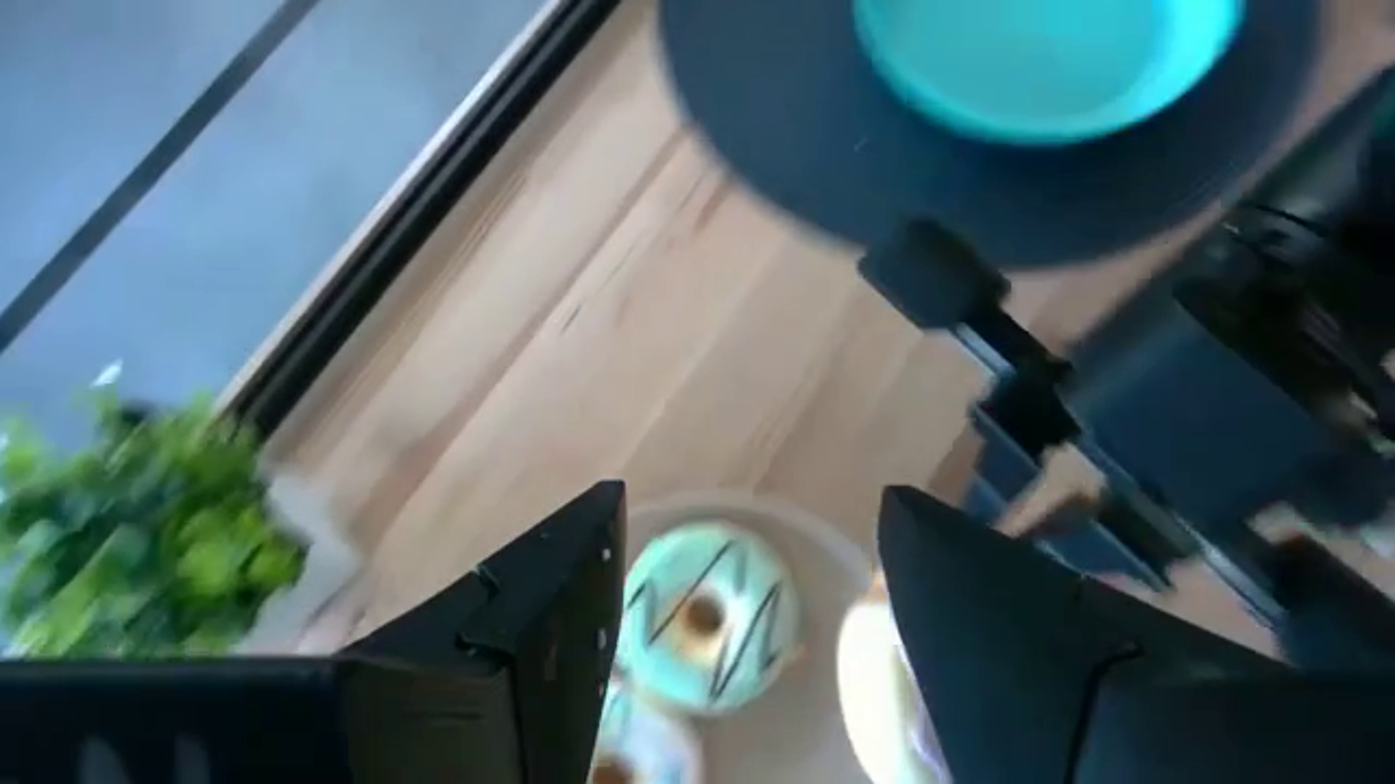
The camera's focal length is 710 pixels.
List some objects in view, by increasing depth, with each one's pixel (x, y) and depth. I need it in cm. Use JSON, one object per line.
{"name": "green potted plant", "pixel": [168, 534], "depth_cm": 26.8}
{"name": "green frosted donut", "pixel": [711, 615], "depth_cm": 32.5}
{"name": "beige round plate", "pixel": [794, 732], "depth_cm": 33.6}
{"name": "turquoise bowl", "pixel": [1019, 72], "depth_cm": 40.9}
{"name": "dark round placemat", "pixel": [783, 92], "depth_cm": 43.0}

